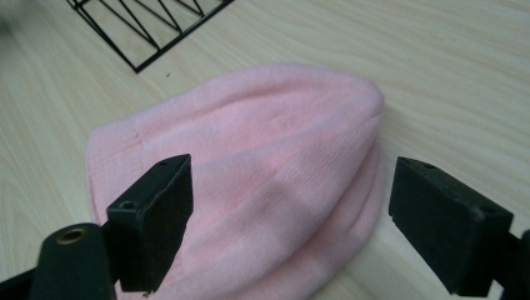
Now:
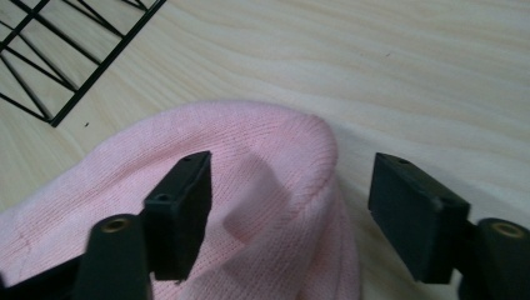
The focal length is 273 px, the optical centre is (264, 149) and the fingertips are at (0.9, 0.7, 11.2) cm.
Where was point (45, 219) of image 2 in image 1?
[158, 126]
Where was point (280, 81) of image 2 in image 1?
[332, 65]
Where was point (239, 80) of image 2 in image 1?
[301, 60]
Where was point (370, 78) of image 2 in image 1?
[397, 72]
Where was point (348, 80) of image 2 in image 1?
[381, 71]
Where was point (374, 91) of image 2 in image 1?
[399, 81]
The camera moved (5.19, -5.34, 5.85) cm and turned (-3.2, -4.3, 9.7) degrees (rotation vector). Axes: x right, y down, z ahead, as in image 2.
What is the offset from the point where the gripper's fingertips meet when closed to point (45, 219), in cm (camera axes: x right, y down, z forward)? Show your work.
Match in image 1: (158, 126)
Lens distortion: small
With the camera's turn undone = (158, 126) rotated by (3.2, 4.3, -9.7) degrees = (177, 128)
Shift in x = 177 - 45 = 132 px
Pixels from centre = 177 - 264 = -87 px
Depth = (focal length * move right - pixels from centre * move ahead) / shift = (273 * 5.19 - (-87) * 5.85) / 132 = (1416.87 - (-508.95)) / 132 = 1925.82 / 132 = 14.6 cm
Right of the camera ≈ -11.9 cm
Down from the camera ≈ 3.8 cm
From the fingertips = (right, down, depth) - fingertips = (-11.9, 3.8, 14.6) - (0.9, 0.7, 11.2) = (-12.8, 3.1, 3.4) cm
Between the fingers? no
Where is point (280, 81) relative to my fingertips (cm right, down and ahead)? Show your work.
Match in image 1: (332, 65)
Lens distortion: small
With the camera's turn undone = (332, 65) rotated by (3.2, 4.3, -9.7) degrees = (339, 34)
Shift in x = 339 - 280 = 59 px
Pixels from centre = 339 - 264 = 75 px
Depth = (focal length * move right - pixels from centre * move ahead) / shift = (273 * 5.19 - 75 * 5.85) / 59 = (1416.87 - 438.75) / 59 = 978.12 / 59 = 16.6 cm
Right of the camera = (x - centre x) * depth / focal length = (280 - 264) * 16.6 / 273 = 1.0 cm
Down from the camera = (y - centre y) * depth / focal length = (81 - 149) * 16.6 / 273 = -4.1 cm
From the fingertips = (right, down, depth) - fingertips = (1.0, -4.1, 16.6) - (0.9, 0.7, 11.2) = (0.1, -4.8, 5.4) cm
Between the fingers? no
